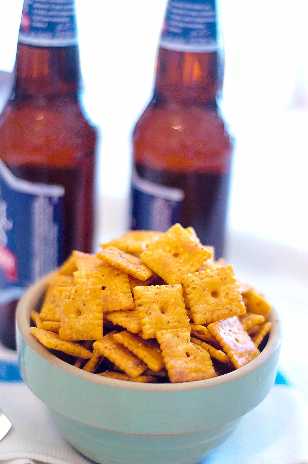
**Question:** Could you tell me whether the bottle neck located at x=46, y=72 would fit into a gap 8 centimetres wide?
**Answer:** yes

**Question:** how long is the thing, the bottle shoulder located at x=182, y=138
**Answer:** 6.0 centimetres

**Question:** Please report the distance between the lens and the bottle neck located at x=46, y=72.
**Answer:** 48.1 centimetres

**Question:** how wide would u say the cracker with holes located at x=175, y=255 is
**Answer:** 2.5 centimetres

